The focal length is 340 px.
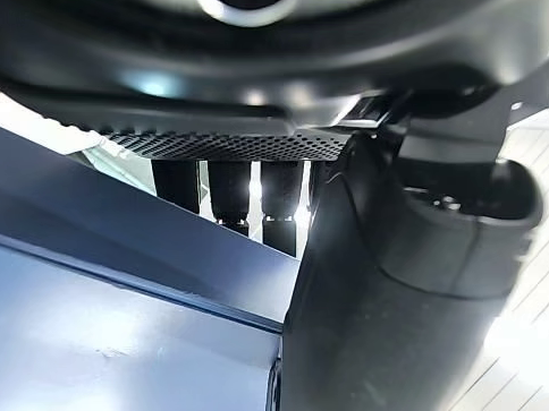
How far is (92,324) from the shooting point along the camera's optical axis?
88 millimetres

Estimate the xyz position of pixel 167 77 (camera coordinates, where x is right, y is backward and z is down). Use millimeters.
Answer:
(-17, -56, -21)

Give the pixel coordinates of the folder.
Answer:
(56,370)

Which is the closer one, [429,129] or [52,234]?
[429,129]

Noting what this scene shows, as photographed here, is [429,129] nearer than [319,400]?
Yes

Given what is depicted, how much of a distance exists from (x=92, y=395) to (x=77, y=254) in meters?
0.058

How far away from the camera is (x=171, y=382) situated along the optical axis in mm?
113

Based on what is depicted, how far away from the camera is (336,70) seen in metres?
0.054

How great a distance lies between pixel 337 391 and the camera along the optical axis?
7.1 cm

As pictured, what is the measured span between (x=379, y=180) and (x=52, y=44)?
54 mm

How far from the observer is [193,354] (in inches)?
4.07

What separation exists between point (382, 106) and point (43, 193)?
0.081 meters

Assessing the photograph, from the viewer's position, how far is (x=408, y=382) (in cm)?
6.4

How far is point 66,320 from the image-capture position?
85 millimetres

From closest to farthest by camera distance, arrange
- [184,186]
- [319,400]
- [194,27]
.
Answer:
[194,27] → [319,400] → [184,186]

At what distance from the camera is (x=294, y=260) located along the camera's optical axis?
0.135 m

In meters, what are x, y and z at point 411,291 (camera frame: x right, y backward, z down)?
(0.022, -0.056, 0.014)

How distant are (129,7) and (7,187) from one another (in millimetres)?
56
